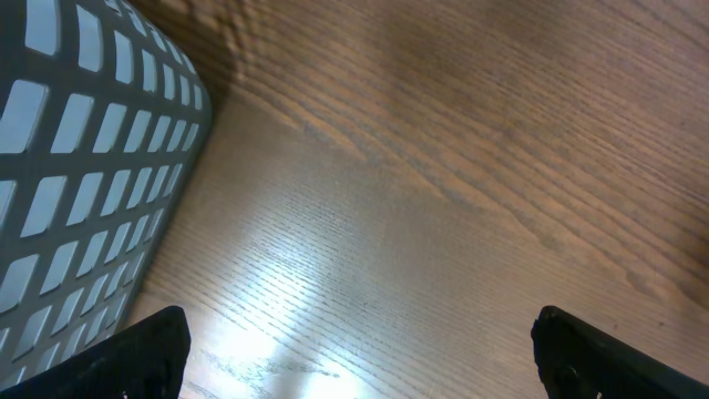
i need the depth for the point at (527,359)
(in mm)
314 millimetres
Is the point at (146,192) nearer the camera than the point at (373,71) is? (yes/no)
Yes
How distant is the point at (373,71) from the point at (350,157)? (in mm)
73 millimetres
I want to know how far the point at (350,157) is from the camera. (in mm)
302 millimetres
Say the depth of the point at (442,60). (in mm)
292 millimetres
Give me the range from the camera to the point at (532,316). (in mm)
310 millimetres
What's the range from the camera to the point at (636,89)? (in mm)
288 millimetres
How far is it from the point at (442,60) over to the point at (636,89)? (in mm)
159 millimetres
